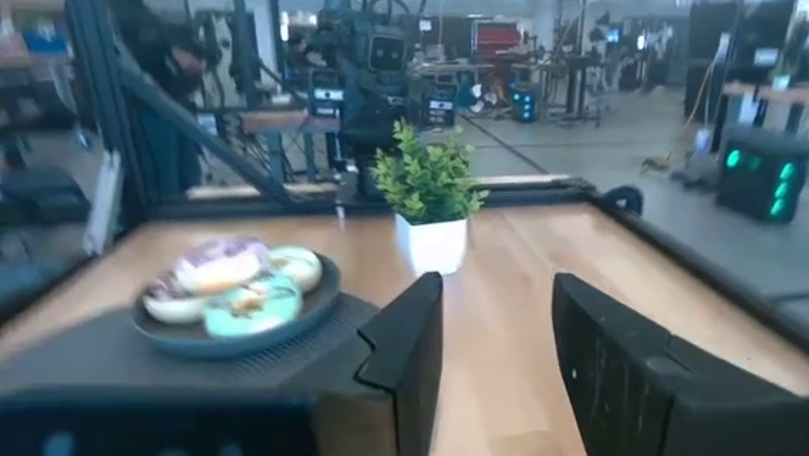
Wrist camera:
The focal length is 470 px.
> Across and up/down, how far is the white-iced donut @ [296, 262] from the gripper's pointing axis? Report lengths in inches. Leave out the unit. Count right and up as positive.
-6.8, -6.0
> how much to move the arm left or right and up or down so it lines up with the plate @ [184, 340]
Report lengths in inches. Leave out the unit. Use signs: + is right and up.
-9.7, -7.2
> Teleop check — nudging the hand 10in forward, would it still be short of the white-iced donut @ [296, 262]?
yes
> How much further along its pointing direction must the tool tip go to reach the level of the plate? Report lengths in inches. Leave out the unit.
10.1
